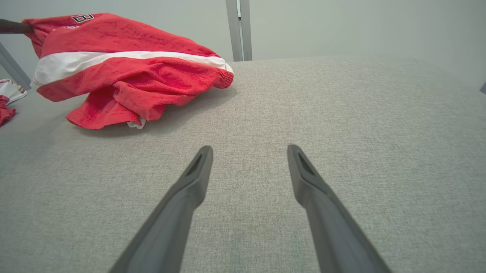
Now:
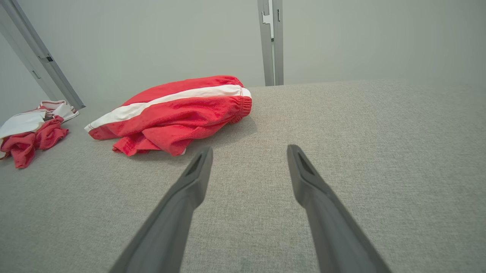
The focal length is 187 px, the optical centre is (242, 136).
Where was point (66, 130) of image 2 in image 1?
[12, 110]
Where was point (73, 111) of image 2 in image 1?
[21, 91]
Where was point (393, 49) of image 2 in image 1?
[355, 28]
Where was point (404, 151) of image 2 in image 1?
[349, 116]
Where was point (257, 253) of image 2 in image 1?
[210, 210]
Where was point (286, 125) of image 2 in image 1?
[245, 96]
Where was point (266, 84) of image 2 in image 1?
[234, 59]
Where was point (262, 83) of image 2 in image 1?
[231, 58]
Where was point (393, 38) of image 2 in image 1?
[354, 17]
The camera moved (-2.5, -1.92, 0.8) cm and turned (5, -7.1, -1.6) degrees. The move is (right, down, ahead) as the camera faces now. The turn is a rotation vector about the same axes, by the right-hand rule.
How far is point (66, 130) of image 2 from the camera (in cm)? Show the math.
Same point in image 1: (12, 110)
Lens distortion: too large to triangulate
Estimated depth ≈ 39.5 cm
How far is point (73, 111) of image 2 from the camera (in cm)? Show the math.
Same point in image 1: (21, 91)
Lens distortion: too large to triangulate
Estimated depth ≈ 51.9 cm
